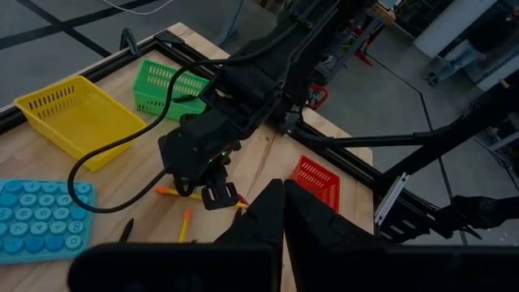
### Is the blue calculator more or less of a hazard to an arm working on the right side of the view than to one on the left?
less

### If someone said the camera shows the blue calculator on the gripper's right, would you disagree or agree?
disagree

